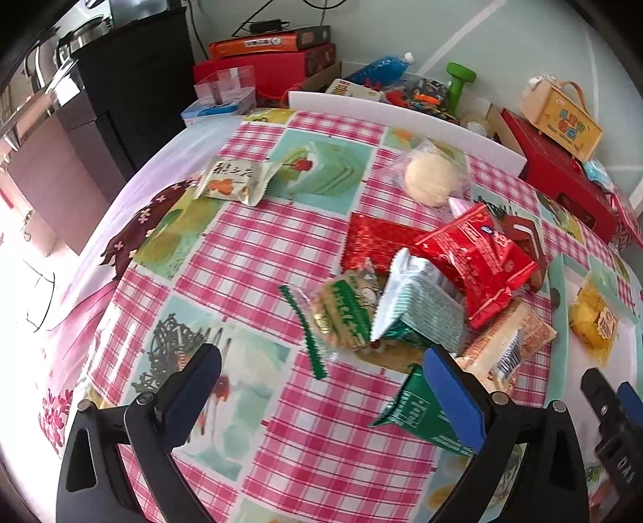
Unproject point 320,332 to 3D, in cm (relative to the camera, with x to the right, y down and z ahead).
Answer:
(0.0, 3.5, 15.3)

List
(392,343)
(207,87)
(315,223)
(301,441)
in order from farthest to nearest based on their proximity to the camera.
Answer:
(207,87) > (315,223) > (392,343) > (301,441)

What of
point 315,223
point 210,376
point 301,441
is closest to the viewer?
point 210,376

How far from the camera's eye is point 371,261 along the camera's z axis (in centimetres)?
19.3

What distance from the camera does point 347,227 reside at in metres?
0.220

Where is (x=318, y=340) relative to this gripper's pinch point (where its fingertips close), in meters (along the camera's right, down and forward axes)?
(-0.001, 0.006, 0.022)

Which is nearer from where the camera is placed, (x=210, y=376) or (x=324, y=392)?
(x=210, y=376)

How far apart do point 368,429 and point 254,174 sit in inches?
9.77

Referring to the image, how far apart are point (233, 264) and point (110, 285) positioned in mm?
148

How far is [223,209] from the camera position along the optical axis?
9.13 inches

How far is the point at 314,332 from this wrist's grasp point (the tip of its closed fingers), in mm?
23

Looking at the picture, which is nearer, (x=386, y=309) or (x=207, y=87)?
(x=386, y=309)

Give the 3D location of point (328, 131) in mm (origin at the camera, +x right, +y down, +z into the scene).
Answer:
(10, -185, 277)

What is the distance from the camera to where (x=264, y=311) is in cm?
18.2

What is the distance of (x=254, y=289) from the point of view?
0.625 feet

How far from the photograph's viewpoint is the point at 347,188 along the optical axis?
24.5 centimetres

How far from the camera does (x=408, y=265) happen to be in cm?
16.5

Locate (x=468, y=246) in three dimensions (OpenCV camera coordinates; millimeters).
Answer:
(107, -22, 155)

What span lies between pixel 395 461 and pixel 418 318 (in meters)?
0.103

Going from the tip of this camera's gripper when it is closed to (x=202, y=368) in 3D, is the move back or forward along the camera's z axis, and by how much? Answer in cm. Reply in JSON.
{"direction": "back", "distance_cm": 4.6}

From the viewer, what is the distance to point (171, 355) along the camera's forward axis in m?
0.164

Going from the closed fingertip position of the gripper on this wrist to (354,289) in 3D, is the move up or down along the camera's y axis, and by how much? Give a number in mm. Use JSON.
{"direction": "up", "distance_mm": 26}

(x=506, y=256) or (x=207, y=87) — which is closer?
(x=506, y=256)

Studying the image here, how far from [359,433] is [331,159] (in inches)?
10.59

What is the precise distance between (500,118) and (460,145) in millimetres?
252

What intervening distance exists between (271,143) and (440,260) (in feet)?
0.795

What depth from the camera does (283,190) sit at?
0.244 metres
